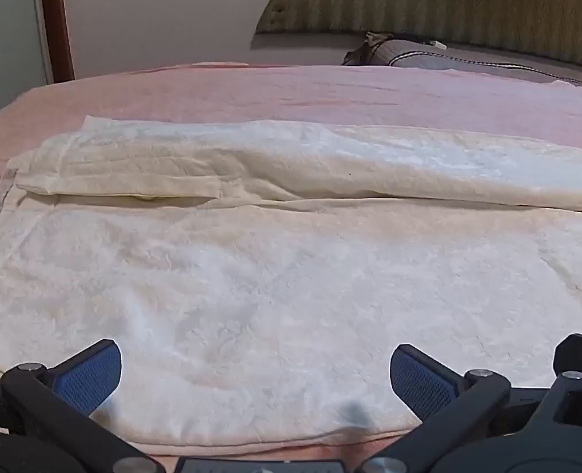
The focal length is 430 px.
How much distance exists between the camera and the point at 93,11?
1.318 meters

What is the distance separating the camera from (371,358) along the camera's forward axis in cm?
20.3

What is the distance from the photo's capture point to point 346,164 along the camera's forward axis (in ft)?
1.042

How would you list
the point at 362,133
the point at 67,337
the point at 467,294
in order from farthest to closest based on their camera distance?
1. the point at 362,133
2. the point at 467,294
3. the point at 67,337

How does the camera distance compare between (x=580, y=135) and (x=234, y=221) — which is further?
(x=580, y=135)

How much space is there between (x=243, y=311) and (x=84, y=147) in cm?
22.6

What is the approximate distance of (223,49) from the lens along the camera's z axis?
1429mm

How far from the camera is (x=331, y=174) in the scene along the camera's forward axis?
1.035 ft

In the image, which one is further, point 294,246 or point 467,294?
point 294,246

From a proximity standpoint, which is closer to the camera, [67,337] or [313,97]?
[67,337]

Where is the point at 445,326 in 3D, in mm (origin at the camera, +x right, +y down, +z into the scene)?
(85, 49, 220)

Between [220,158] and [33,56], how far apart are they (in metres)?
1.360

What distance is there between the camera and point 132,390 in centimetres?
18.2

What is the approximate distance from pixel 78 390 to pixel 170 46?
1552 mm

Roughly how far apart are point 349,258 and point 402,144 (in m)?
0.156

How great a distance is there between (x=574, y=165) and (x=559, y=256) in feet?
0.650

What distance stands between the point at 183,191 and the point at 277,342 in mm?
154

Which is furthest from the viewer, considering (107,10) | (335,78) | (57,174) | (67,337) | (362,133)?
(107,10)

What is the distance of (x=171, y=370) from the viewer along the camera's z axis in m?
0.193

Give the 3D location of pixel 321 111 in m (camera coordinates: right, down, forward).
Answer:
(0.038, -0.154, 0.514)

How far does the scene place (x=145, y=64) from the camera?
144.9 centimetres

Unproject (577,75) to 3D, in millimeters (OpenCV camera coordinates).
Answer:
(1159, -647, 1348)

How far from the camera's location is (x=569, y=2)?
4.057 ft
